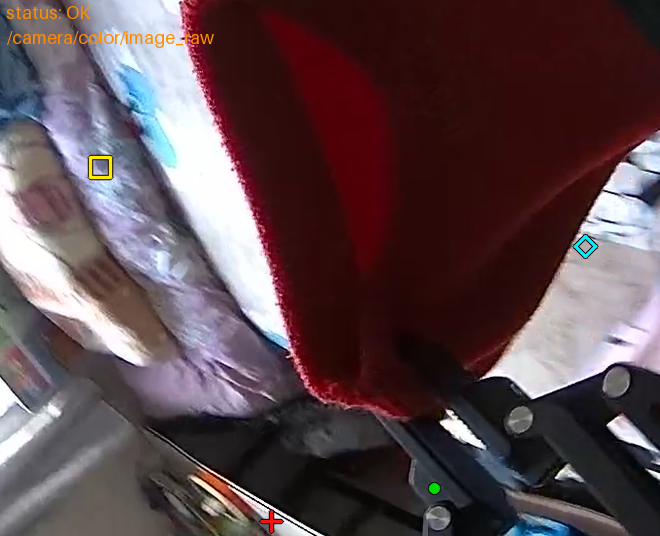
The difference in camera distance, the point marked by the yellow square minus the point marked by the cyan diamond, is 0.47 m.
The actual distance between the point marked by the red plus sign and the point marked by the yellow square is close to 1.01 m.
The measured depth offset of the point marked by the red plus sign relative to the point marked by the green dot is 1.51 m.
